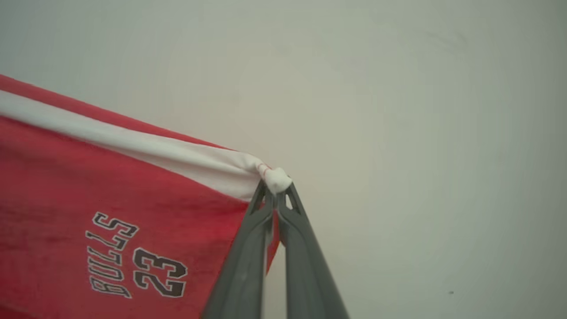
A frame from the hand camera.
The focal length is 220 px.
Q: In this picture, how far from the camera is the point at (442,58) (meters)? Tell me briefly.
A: The range from the camera to the point at (442,58) is 0.238 meters.
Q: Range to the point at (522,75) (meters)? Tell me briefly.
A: Along the camera's viewing axis, the point at (522,75) is 0.229 meters out.
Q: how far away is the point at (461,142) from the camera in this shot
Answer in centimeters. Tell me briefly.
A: The point at (461,142) lies at roughly 25.2 centimeters from the camera.
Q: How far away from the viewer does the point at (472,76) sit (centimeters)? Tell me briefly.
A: The camera sees the point at (472,76) at a depth of 23.8 centimeters.
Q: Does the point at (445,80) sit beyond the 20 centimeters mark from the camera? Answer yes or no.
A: Yes.
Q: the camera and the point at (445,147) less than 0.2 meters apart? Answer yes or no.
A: No.
